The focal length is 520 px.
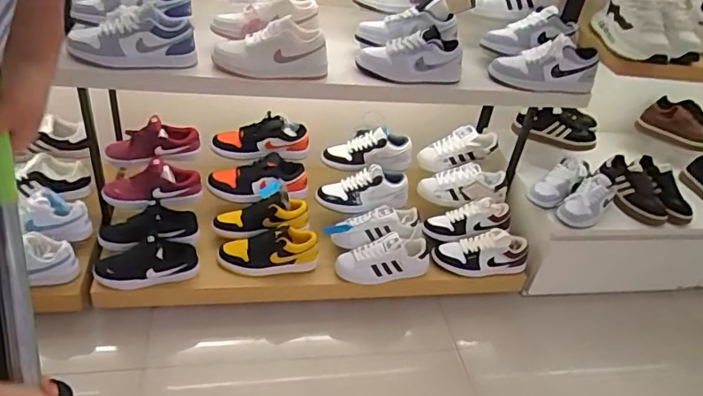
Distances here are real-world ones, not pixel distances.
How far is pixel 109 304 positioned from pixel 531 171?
1.231 metres

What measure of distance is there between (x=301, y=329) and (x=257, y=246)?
28.9cm

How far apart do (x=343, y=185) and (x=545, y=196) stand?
57.4 centimetres

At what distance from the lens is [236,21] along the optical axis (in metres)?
1.109

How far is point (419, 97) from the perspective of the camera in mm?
1178

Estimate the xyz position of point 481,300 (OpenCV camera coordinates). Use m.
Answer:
(0.392, 0.310, 1.576)

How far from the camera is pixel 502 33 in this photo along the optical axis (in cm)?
126.8

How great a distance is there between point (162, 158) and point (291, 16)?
0.588 meters

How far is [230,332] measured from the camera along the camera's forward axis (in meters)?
1.426

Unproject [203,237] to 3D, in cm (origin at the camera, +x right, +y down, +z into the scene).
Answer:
(-40.5, 10.7, 143.3)

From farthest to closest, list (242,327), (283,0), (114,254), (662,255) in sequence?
(662,255)
(242,327)
(114,254)
(283,0)

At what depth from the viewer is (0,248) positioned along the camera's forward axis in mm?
477

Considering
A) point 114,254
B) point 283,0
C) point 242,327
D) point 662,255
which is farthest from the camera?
point 662,255

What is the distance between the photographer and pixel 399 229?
1.460 m

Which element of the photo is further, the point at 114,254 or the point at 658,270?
the point at 658,270

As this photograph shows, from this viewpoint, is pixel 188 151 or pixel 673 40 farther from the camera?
pixel 188 151

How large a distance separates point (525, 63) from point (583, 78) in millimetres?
145

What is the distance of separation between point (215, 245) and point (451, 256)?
662 mm

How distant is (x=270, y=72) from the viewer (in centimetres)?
111.7

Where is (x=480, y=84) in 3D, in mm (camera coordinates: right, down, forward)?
(304, -266, 1229)

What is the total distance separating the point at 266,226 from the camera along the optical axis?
1.408 m

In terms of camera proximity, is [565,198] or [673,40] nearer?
[673,40]

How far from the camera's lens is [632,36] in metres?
1.197
